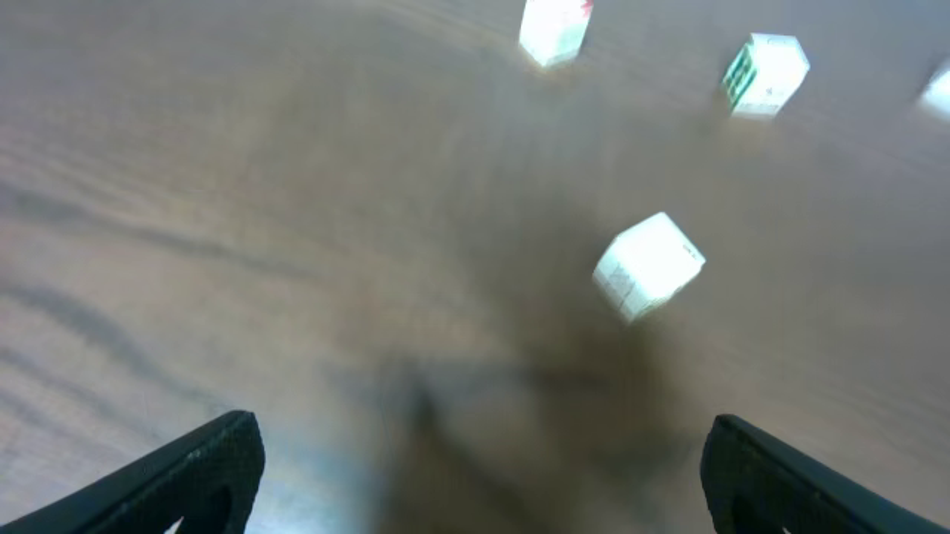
Q1. Does a forward move of 10 inches take the gripper's fingertips past the white cube at x=650, y=261?
A1. Yes.

Q2. vertically in the picture, does the block at x=549, y=27 go down or up to reach the white cube at x=650, y=261?
A2. Down.

Q3. With the gripper not moving, is it right or left that the white cube at x=650, y=261 must go in the image to align with it?
A3. Left.

